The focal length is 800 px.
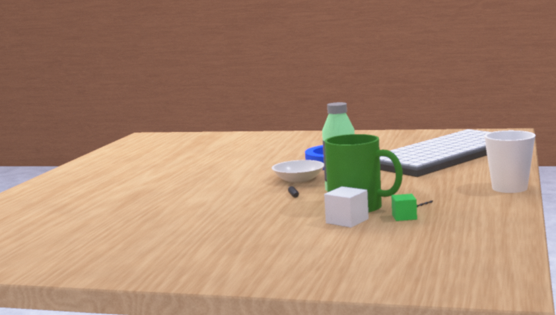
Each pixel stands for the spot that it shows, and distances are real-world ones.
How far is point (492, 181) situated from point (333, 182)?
24.8cm

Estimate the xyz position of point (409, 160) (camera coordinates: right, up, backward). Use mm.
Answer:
(220, -6, -1328)

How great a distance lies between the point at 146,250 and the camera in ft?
3.343

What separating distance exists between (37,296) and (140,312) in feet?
0.428

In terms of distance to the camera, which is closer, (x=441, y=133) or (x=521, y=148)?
(x=521, y=148)

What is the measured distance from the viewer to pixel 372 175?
3.636 feet

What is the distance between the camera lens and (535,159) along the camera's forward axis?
1.349 meters

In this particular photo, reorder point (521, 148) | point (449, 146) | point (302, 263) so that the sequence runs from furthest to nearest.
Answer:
point (449, 146) → point (521, 148) → point (302, 263)

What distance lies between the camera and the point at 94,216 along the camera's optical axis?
1.187 m

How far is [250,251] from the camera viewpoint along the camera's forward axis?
3.239 ft

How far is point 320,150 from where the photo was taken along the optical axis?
144.7 cm

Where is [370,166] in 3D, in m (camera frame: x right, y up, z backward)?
(0.128, -0.012, -1.104)

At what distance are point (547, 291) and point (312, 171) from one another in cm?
53.4

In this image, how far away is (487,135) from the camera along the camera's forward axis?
118.7 cm

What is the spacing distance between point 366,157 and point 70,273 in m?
0.422

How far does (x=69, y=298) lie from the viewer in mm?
910

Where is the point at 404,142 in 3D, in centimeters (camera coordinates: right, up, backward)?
(24.7, 3.0, -155.4)

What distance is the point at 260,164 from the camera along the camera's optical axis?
4.767 ft

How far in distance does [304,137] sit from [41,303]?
33.25 inches

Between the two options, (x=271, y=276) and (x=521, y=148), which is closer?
(x=271, y=276)

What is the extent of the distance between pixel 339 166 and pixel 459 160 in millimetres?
330

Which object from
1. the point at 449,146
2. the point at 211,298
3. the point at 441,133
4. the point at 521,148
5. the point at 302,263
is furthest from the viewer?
the point at 441,133

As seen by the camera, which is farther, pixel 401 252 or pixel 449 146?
pixel 449 146
